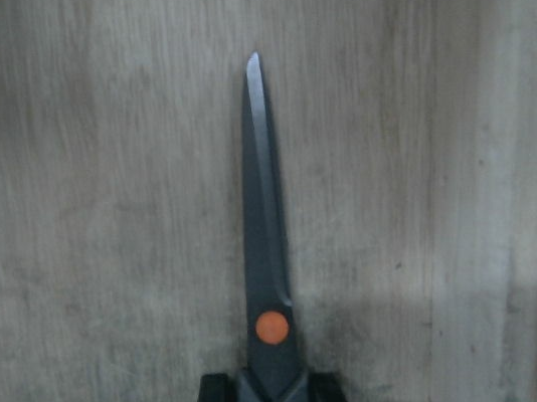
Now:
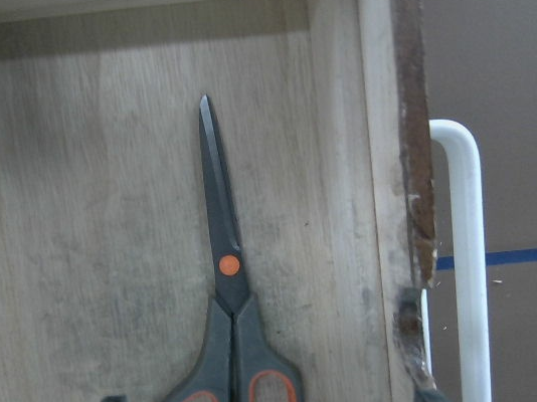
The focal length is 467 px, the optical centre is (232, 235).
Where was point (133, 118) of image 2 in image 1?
[142, 79]
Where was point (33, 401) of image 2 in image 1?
out of view
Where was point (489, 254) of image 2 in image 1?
out of view
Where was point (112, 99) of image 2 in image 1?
[110, 46]
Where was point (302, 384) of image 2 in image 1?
out of view
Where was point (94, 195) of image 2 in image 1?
[72, 199]
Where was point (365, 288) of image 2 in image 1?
[510, 395]
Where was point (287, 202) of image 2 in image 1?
[373, 230]
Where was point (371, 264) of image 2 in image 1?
[529, 356]
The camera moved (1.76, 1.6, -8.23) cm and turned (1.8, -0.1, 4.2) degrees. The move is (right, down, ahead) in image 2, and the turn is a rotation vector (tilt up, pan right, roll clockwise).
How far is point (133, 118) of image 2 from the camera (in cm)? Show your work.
In image 1: (142, 79)
Lens distortion: small
Without the rotation = (142, 79) rotated by (-1.8, 0.1, -4.2) degrees = (133, 102)
Shift in y = 102 - 118 = -16 px
Pixels from centre = 102 - 235 = -133 px
Depth = (focal length · move down - pixels from centre · move ahead) / shift = (467 · 1.6 - (-133) · (-8.23)) / (-16) = (747.2 - 1094.59) / (-16) = -347.39 / (-16) = 21.7 cm
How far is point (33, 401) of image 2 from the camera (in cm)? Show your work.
In image 1: out of view, so can't triangulate
Depth ≈ 23.3 cm
